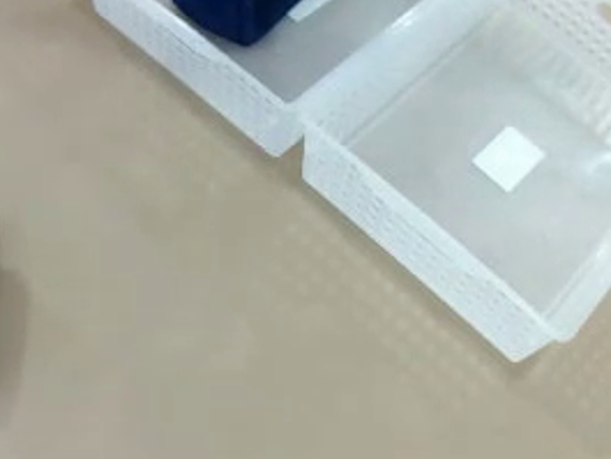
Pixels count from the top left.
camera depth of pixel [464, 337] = 54.0 cm
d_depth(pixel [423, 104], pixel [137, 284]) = 9.9 cm
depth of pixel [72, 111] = 57.6 cm
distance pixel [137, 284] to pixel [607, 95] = 40.9 cm
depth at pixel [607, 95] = 65.8 cm
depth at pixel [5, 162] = 54.9 cm
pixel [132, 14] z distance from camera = 57.4 cm
